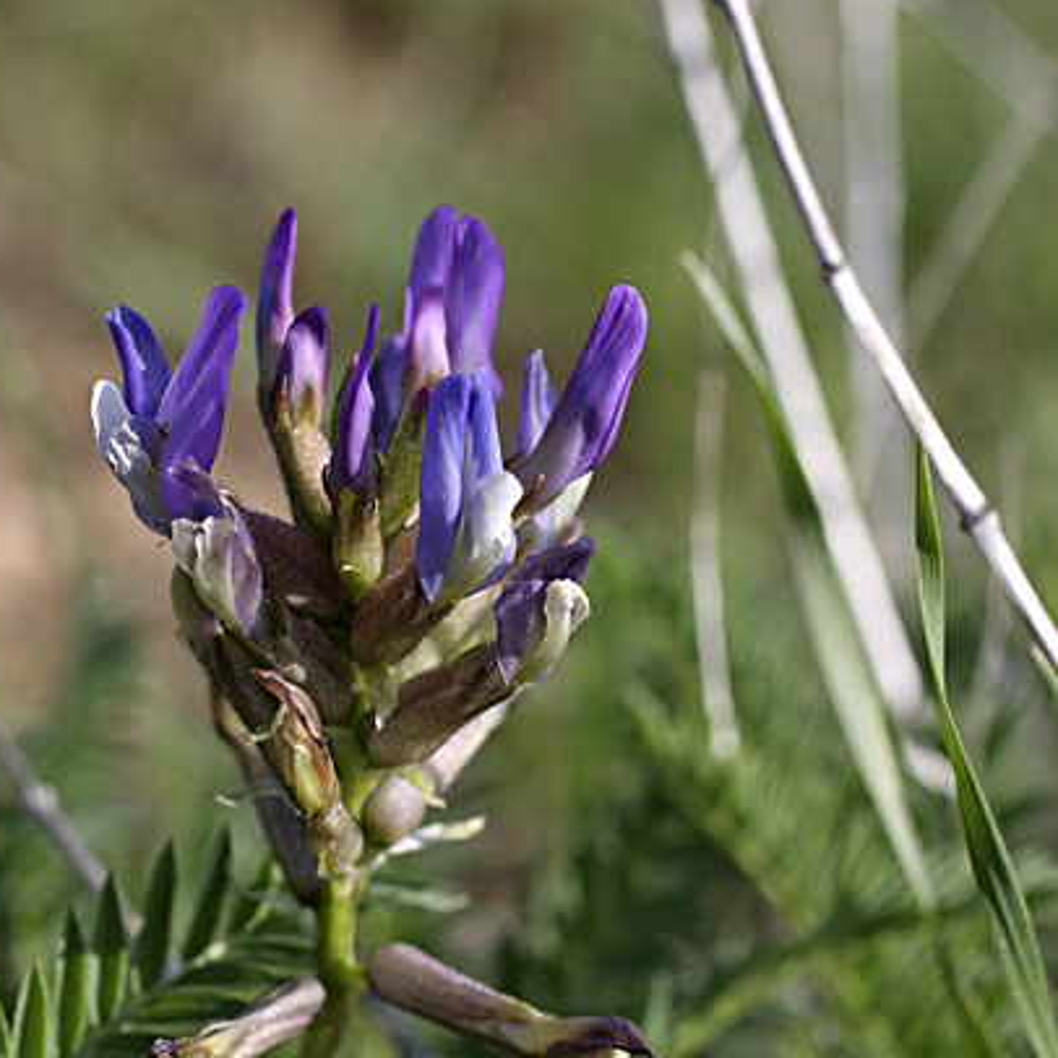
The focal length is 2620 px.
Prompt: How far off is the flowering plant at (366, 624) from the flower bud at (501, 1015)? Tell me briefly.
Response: ~0.031 metres

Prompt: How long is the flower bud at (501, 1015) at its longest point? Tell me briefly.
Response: Looks like 0.022 metres.

